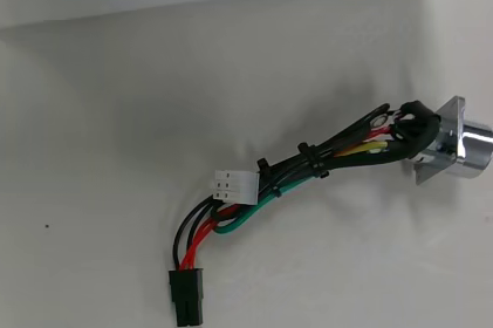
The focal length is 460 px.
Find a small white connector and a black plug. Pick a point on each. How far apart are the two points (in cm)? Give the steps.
Small white connector: pixel (230, 186), depth ≈ 19.4 cm
Black plug: pixel (185, 291), depth ≈ 21.1 cm
Offset across the image ≈ 5.2 cm
Depth offset = 21.1 - 19.4 = 1.7 cm
Total distance = √(offset across the image² + depth offset²) = √(5.2² + 1.7²) = 5.5 cm
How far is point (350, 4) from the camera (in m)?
0.244
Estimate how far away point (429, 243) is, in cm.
22.1
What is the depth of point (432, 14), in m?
0.241
